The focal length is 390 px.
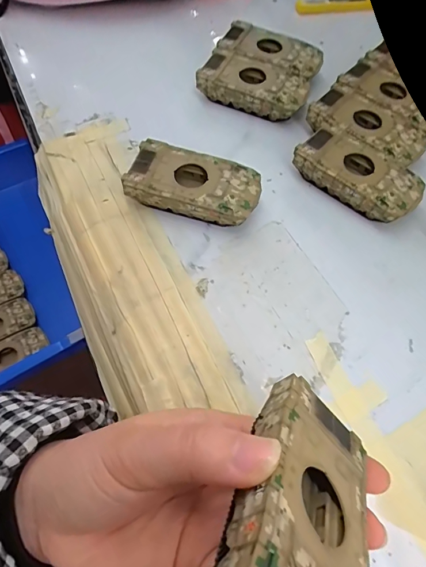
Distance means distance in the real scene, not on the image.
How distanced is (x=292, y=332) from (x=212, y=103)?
0.771ft

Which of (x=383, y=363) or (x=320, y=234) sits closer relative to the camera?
(x=383, y=363)

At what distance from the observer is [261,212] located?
0.307m

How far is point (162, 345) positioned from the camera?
0.804ft

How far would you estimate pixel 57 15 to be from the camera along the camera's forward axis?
1.339 feet

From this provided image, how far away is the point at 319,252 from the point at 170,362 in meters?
0.138

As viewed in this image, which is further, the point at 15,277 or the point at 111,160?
the point at 15,277

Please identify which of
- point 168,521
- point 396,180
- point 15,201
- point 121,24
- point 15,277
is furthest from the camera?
point 15,201

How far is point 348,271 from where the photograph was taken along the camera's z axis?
28.7 centimetres

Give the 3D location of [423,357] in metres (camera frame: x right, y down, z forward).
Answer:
(0.138, 0.049, 0.258)

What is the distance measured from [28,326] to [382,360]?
1.521 feet

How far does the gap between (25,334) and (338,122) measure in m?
0.464

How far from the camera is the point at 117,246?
0.275 m

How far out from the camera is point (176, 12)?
0.436 m

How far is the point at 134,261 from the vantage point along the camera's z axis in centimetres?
26.8

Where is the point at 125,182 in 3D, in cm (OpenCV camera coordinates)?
(-6.3, -7.4, 28.5)

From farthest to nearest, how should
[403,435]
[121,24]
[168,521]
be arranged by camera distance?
1. [121,24]
2. [403,435]
3. [168,521]

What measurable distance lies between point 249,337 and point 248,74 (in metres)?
0.249

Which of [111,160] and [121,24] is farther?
[121,24]

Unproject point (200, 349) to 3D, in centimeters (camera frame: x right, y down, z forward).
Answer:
(-0.8, 4.2, 24.8)

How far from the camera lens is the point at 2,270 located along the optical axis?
58.0cm

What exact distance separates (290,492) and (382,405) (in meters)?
0.142

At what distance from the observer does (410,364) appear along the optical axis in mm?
256
